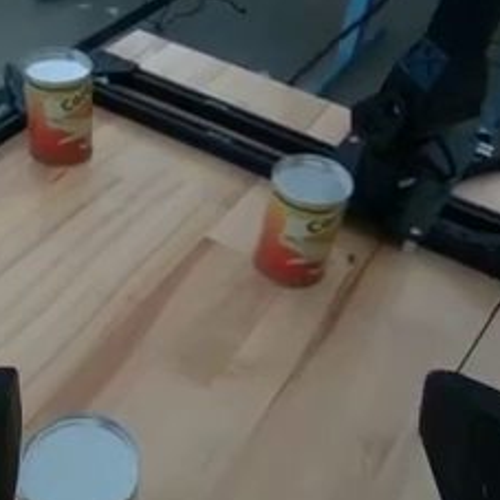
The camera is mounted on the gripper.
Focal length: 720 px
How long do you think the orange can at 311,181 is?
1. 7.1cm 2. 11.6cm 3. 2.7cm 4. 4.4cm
2.
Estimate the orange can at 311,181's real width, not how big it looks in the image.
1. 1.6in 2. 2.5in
2.
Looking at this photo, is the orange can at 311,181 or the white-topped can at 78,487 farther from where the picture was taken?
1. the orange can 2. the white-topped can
1.
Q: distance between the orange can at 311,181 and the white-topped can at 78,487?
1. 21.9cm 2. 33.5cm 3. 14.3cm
2.
